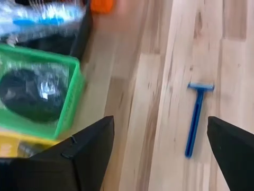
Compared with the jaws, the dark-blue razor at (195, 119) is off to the right.
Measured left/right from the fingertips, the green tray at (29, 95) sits 7.3 in to the left.
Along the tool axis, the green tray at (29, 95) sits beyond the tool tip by 5.6 in.
